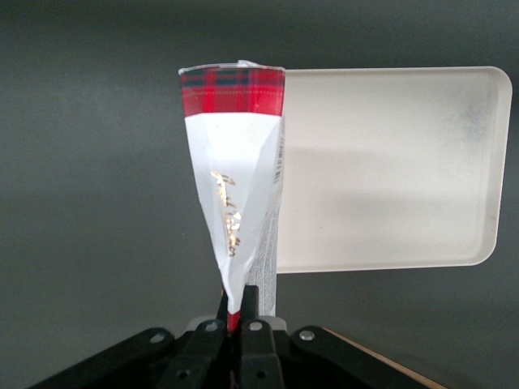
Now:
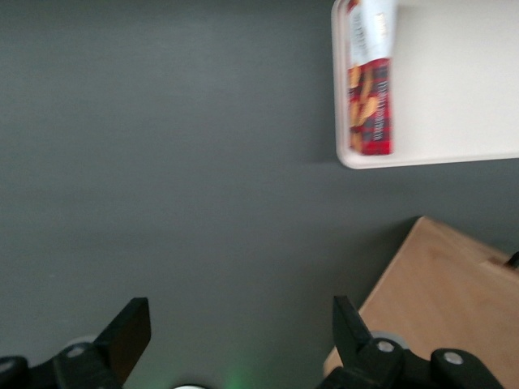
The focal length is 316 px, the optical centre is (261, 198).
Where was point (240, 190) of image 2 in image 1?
[102, 293]
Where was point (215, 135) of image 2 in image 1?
[70, 225]
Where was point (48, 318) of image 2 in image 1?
out of view
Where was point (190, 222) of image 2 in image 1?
[35, 331]
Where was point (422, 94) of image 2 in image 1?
[315, 194]
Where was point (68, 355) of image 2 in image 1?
on the gripper
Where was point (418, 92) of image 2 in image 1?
[312, 192]
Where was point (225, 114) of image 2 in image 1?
[84, 200]
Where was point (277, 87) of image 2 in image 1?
[149, 173]
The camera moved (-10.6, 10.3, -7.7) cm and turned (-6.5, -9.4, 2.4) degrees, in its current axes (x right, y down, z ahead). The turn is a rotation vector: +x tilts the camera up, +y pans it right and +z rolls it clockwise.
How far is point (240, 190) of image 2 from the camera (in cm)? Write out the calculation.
In image 1: (102, 293)
Lens distortion: small
Corrected for the turn = (102, 293) rotated by (6.5, 9.4, -2.4) degrees = (169, 255)
Parallax in x = 169 - 240 = -71 px
Pixels from centre = 169 - 261 = -92 px
Depth = (focal length × move right - pixels from centre × move ahead) / parallax = (316 × (-10.6) - (-92) × (-7.7)) / (-71) = (-3349.6 - 708.4) / (-71) = -4058 / (-71) = 57.2 cm
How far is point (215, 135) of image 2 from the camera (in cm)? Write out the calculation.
In image 1: (70, 225)
Lens distortion: small
Corrected for the turn = (70, 225) rotated by (6.5, 9.4, -2.4) degrees = (136, 195)
Parallax in x = 136 - 215 = -79 px
Pixels from centre = 136 - 261 = -125 px
Depth = (focal length × move right - pixels from centre × move ahead) / parallax = (316 × (-10.6) - (-125) × (-7.7)) / (-79) = (-3349.6 - 962.5) / (-79) = -4312.1 / (-79) = 54.6 cm
